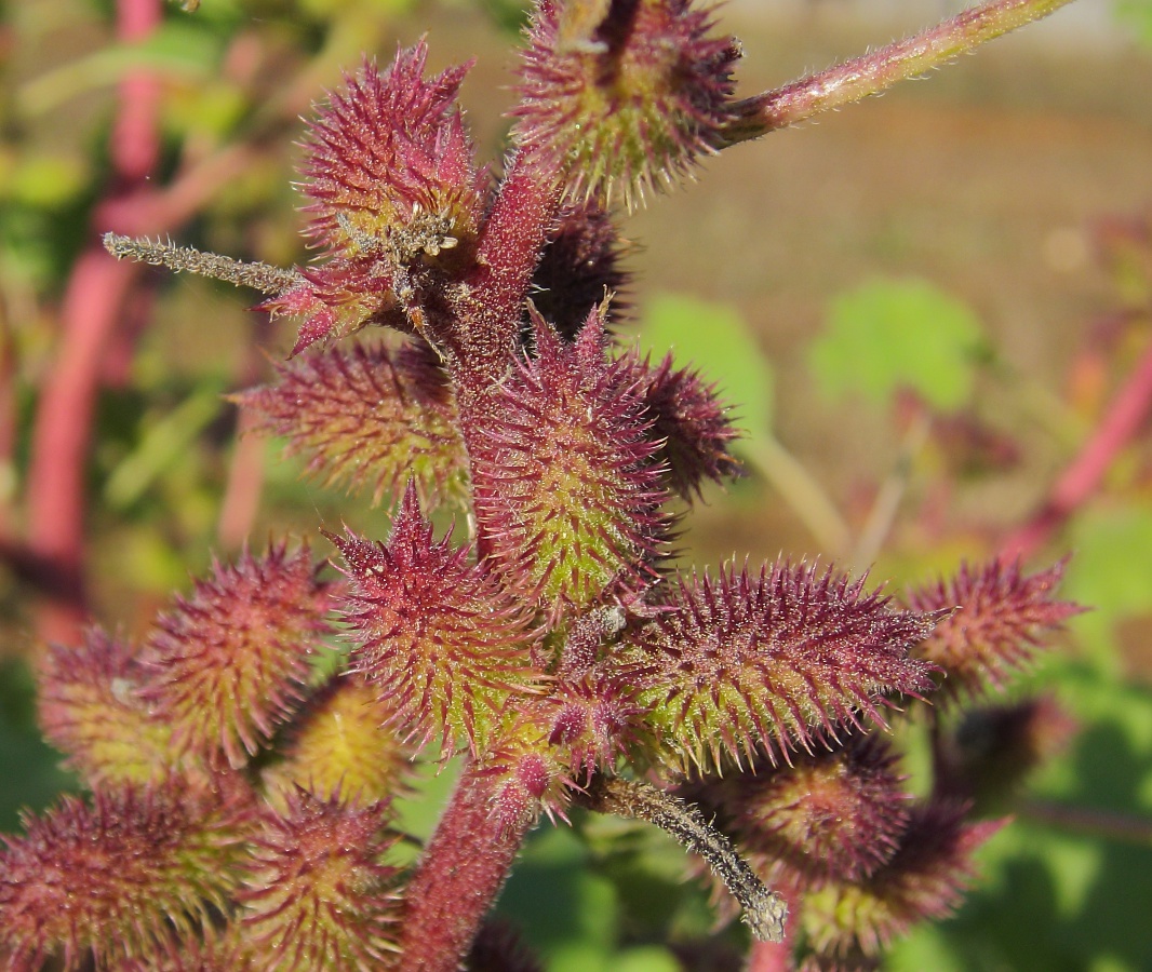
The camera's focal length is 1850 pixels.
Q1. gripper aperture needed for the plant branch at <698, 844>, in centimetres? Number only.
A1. 0.2

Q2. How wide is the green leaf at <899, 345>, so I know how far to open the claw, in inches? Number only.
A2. 1.0

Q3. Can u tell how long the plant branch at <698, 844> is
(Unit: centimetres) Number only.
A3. 1.6

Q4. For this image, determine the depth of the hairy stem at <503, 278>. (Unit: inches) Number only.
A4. 5.1

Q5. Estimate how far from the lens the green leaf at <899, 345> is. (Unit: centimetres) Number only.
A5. 37.7

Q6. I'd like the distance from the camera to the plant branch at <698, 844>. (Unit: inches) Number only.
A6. 5.0

